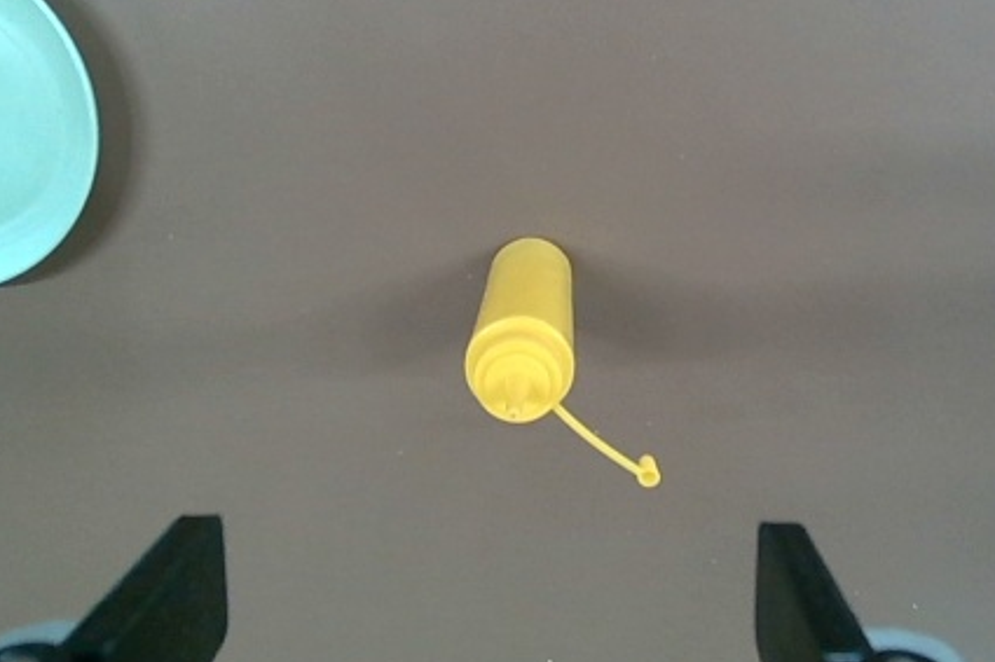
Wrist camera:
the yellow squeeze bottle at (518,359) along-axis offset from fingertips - 0.212 metres
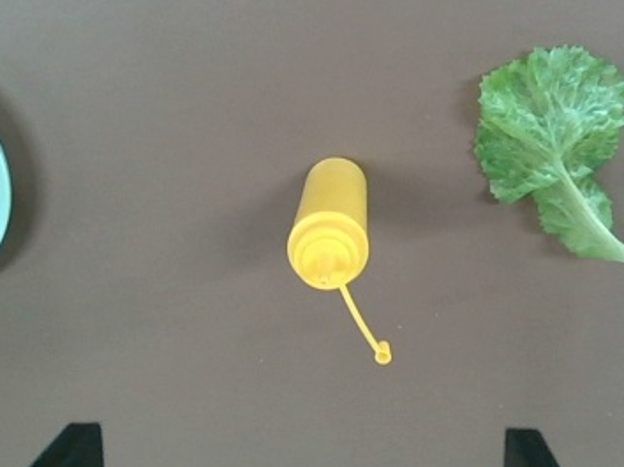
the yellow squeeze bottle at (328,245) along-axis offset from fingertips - 0.223 metres
